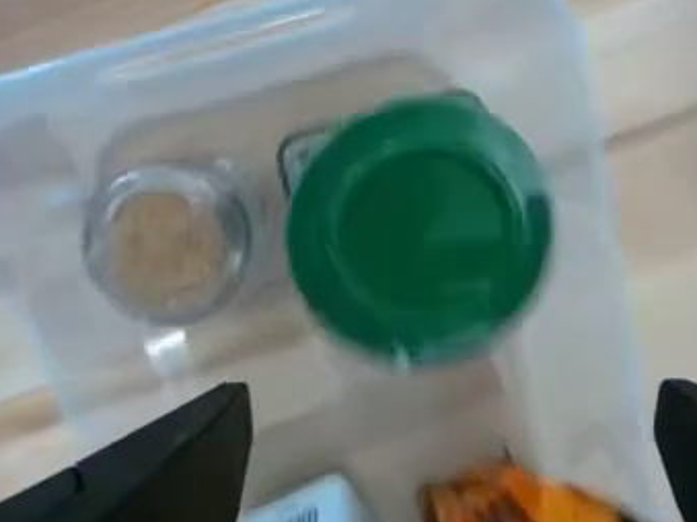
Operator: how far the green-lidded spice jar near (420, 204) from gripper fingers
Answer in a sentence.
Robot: Measured from the fingertips, the green-lidded spice jar near (420, 204) is 3.4 cm away.
